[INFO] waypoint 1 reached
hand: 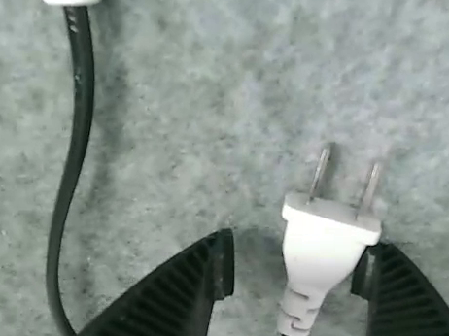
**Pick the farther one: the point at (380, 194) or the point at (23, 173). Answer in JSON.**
{"estimate": "point at (23, 173)"}

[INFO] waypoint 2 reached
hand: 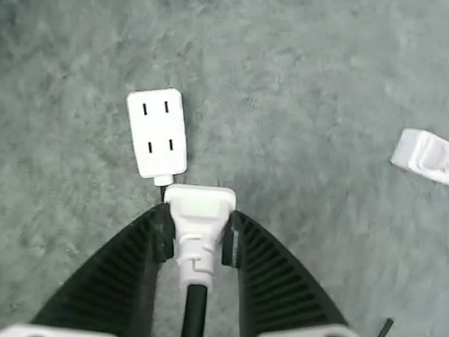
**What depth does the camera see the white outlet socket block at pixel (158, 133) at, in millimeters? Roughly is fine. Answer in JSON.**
{"estimate_mm": 207}

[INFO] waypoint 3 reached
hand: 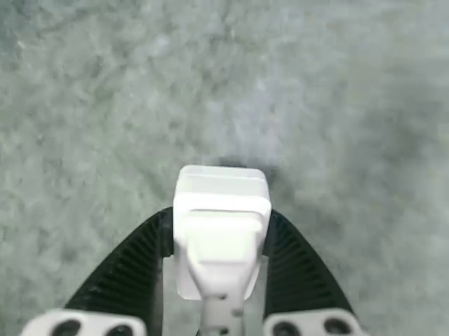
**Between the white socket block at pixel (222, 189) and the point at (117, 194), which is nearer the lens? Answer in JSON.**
{"estimate": "white socket block at pixel (222, 189)"}

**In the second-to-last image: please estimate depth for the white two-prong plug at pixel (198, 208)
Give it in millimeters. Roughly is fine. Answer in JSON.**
{"estimate_mm": 129}

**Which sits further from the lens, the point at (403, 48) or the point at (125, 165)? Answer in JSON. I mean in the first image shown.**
{"estimate": "point at (125, 165)"}

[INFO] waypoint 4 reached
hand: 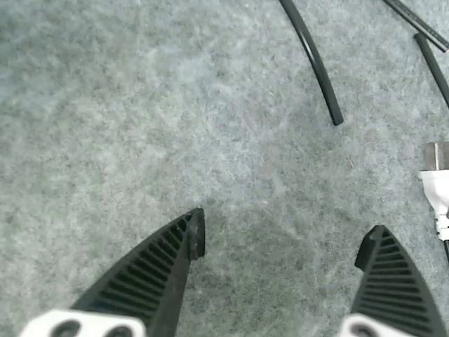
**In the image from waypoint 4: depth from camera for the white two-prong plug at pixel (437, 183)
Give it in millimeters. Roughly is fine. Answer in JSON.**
{"estimate_mm": 174}

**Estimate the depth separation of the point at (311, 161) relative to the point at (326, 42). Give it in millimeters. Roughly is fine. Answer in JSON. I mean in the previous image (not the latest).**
{"estimate_mm": 22}

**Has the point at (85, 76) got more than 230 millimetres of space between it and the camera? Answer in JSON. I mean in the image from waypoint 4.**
{"estimate": false}

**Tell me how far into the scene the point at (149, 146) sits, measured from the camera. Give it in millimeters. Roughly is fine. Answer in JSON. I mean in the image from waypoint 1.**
{"estimate_mm": 115}

